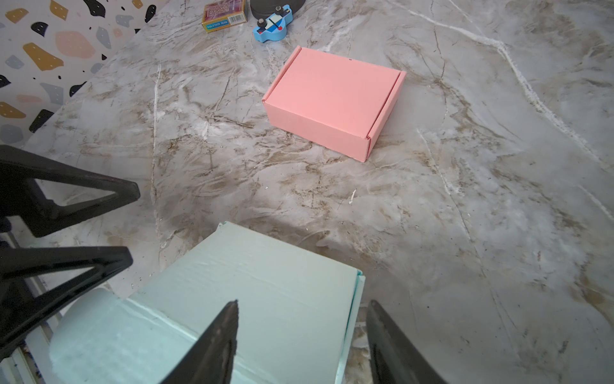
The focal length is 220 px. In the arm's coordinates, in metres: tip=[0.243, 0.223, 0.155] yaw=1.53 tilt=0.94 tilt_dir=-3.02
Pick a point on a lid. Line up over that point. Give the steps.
Lid: pixel (253, 292)
Going straight down, the gripper lands at: (319, 308)
Offset right in the picture ≈ -0.047 m
Offset up in the picture ≈ 0.011 m
Picture right, in the arm's axes = (cos(yaw), sin(yaw)) = (cos(1.53), sin(1.53)) = (0.041, 0.999)
Picture up, in the arm's axes = (-sin(yaw), cos(yaw)) = (-0.999, 0.041)
Move = offset right × picture right + offset up × picture up = -0.047 × (0.041, 0.999) + 0.011 × (-0.999, 0.041) = (-0.013, -0.047) m
Target = tip + move = (0.243, 0.223) + (-0.013, -0.047) = (0.230, 0.176) m
Distance to move = √((-0.013)² + (-0.047)²) = 0.049 m
Already lined up (within 0.02 m)? 0.049 ≥ 0.02, so no
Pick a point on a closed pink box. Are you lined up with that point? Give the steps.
Closed pink box: pixel (332, 99)
Going straight down, the gripper lands at: (319, 308)
Offset right in the picture ≈ 0.022 m
Offset up in the picture ≈ 0.211 m
Picture right, in the arm's axes = (cos(yaw), sin(yaw)) = (cos(1.53), sin(1.53)) = (0.041, 0.999)
Picture up, in the arm's axes = (-sin(yaw), cos(yaw)) = (-0.999, 0.041)
Move = offset right × picture right + offset up × picture up = 0.022 × (0.041, 0.999) + 0.211 × (-0.999, 0.041) = (-0.210, 0.031) m
Target = tip + move = (0.243, 0.223) + (-0.210, 0.031) = (0.033, 0.254) m
Distance to move = √((-0.210)² + 0.031²) = 0.212 m
Lined up (within 0.02 m)? 0.212 ≥ 0.02, so no
